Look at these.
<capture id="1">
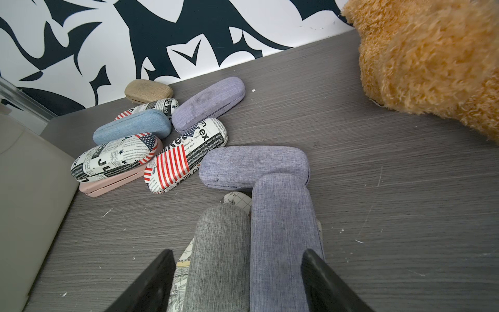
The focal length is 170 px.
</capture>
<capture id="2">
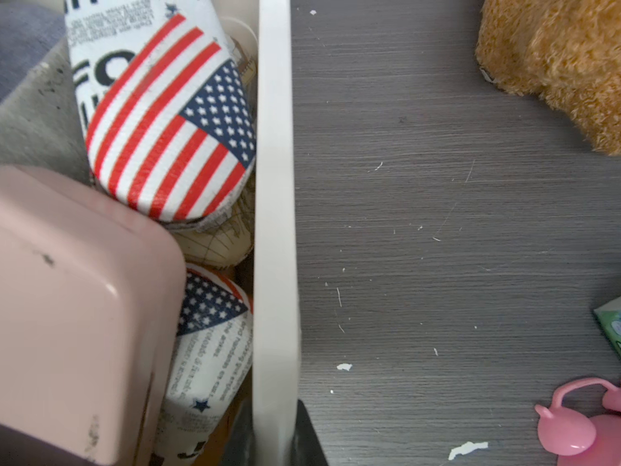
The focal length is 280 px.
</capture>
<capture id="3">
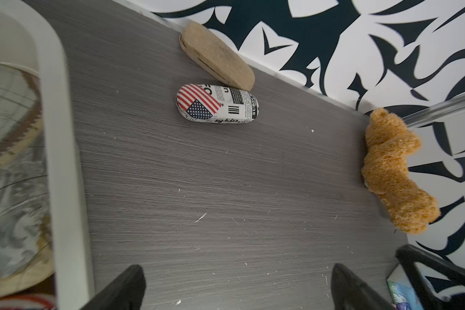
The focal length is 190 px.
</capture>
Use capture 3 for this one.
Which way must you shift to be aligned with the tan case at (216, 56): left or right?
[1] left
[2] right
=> [1]
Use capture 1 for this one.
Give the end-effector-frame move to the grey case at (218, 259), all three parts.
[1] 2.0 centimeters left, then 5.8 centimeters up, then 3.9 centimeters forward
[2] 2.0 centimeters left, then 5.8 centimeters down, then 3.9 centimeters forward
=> [2]
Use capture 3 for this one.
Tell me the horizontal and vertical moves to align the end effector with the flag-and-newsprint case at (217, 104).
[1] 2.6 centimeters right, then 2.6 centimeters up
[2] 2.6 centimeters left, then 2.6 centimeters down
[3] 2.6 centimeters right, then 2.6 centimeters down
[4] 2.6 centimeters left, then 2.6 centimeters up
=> [4]
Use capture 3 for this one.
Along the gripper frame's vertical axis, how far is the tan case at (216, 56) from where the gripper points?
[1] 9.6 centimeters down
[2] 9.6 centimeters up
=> [2]
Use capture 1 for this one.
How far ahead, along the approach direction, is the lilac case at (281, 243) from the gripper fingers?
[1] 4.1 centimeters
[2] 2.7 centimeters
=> [1]
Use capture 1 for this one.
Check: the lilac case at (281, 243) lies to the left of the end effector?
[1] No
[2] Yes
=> [1]
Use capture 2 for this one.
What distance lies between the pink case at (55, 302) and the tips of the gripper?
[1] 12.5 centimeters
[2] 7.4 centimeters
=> [2]
